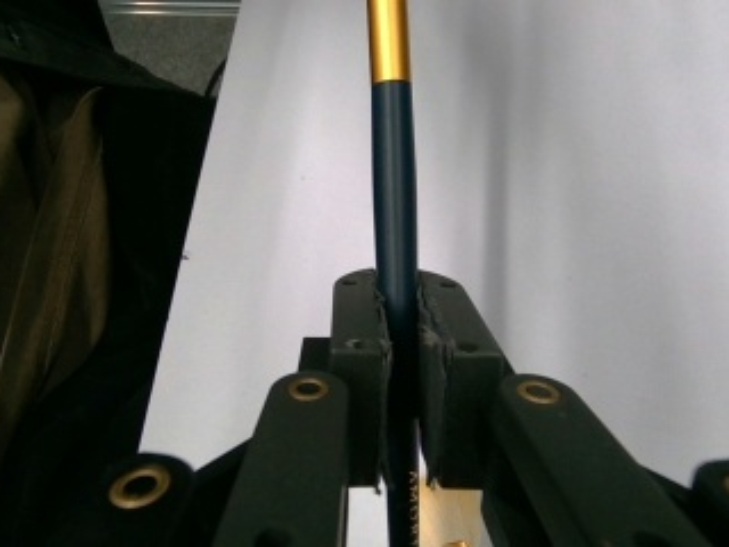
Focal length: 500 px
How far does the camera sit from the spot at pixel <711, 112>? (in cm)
21.6cm
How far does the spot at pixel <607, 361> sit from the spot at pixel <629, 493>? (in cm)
13.7cm
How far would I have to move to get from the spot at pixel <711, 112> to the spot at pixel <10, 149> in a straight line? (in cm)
36.5cm
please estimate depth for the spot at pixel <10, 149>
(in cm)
28.3cm
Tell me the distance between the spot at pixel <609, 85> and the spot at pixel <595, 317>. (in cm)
11.1cm
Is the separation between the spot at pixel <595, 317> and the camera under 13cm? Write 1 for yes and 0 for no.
0
